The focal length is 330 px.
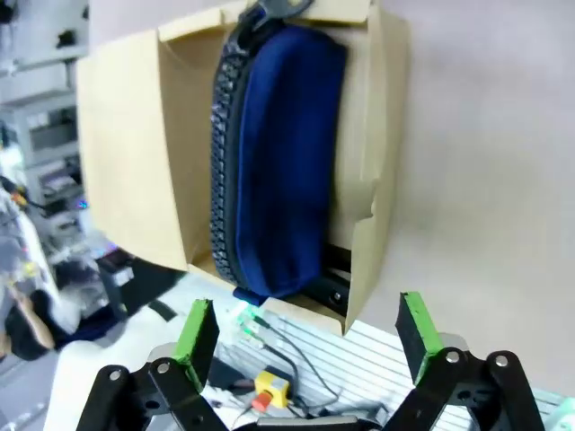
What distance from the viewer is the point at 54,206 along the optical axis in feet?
5.308

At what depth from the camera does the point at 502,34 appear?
0.174m

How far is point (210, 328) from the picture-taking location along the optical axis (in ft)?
0.438

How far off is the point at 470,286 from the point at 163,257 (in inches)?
12.60

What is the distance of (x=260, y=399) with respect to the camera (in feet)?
2.223

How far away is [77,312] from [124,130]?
2.533 metres

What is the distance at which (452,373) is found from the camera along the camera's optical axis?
0.086m

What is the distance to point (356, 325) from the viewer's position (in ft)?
1.795

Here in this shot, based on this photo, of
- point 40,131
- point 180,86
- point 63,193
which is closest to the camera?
point 180,86

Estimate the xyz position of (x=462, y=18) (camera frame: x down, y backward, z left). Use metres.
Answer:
(-0.152, -0.185, -0.130)

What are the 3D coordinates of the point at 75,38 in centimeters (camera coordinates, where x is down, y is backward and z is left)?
(-132.7, -173.1, 153.3)

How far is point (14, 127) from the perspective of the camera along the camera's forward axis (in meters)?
1.255

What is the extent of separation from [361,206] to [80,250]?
2.354m

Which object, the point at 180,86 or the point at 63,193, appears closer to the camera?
the point at 180,86

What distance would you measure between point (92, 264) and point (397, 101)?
258.5 cm

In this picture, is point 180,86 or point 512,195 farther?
point 180,86

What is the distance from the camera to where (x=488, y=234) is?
24.1 cm

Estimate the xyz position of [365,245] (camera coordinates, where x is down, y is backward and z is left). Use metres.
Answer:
(0.016, -0.223, -0.054)

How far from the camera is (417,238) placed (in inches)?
11.00

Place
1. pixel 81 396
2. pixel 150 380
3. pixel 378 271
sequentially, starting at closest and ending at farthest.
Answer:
pixel 150 380 → pixel 378 271 → pixel 81 396

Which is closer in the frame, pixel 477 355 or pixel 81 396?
pixel 477 355

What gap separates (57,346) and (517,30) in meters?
3.135

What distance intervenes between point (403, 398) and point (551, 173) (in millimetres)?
534
